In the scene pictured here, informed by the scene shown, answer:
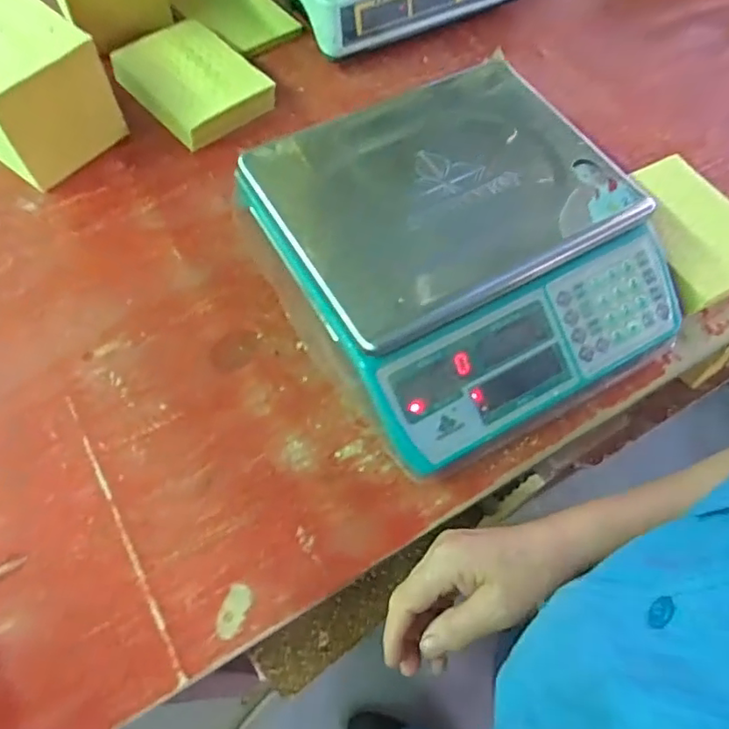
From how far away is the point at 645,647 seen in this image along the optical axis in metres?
0.263

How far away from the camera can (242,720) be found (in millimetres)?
1111

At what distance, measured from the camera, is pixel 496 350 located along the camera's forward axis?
485 mm

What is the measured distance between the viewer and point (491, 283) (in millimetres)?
474

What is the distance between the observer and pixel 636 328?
528 mm

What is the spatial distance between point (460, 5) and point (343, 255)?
493mm

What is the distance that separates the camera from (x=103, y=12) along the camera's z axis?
2.187 feet

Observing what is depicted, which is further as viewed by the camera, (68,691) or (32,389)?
(32,389)

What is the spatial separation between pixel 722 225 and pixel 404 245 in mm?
362

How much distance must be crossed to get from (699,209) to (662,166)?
6.3 cm

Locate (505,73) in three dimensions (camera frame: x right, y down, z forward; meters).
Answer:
(0.139, -0.289, 0.591)

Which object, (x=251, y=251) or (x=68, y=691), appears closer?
(x=68, y=691)

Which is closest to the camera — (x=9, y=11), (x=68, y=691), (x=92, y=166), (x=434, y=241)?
(x=68, y=691)

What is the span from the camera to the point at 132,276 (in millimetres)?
577

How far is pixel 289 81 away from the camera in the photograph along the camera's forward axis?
2.344ft

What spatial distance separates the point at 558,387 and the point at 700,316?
0.206 meters

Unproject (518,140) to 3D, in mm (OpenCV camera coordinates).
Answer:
(144, -210, 561)

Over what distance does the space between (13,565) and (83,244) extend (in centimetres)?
31.1

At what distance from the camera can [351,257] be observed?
1.559 feet

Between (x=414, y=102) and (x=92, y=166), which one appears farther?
(x=92, y=166)

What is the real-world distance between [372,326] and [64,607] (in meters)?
0.310

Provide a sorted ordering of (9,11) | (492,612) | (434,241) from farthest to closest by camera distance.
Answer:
(9,11)
(434,241)
(492,612)

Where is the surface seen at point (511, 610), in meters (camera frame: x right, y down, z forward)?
(0.091, 0.152, 0.368)
